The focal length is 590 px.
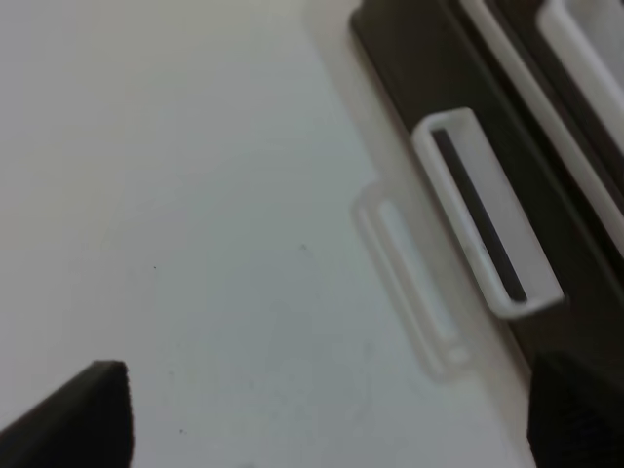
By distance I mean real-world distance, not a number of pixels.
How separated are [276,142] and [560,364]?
256 mm

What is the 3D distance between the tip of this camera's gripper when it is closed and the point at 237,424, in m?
0.175

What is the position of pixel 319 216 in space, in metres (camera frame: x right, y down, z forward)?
(0.005, -0.012, 0.335)

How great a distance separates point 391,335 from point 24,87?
0.791 ft

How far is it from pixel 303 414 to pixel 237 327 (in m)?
0.054

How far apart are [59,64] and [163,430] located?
210 mm

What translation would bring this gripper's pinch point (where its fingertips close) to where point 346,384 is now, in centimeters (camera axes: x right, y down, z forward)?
(1.4, 4.3, 17.6)

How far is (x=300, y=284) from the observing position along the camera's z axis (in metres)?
0.316

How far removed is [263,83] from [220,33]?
43 mm

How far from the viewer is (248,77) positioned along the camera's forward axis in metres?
0.360

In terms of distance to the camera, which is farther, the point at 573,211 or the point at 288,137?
the point at 288,137

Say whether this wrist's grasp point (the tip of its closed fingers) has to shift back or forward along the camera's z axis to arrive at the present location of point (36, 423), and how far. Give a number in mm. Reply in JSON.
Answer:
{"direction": "back", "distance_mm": 27}

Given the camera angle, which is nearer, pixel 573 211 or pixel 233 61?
pixel 573 211

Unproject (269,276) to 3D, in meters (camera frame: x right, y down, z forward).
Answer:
(-0.022, 0.021, 0.314)

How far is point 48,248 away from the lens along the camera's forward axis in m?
0.294

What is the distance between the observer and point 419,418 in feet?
0.973

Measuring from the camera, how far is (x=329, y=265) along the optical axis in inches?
12.76

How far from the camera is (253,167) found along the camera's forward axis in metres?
0.337

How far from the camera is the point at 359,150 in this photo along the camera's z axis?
359mm

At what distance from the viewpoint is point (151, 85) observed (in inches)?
13.48

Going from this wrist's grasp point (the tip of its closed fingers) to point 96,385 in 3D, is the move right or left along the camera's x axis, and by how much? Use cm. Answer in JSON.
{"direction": "left", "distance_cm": 4.4}

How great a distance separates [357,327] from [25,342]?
16.1cm

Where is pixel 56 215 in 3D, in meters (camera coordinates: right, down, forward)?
(-0.129, -0.011, 0.301)

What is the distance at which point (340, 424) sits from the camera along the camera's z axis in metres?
0.287
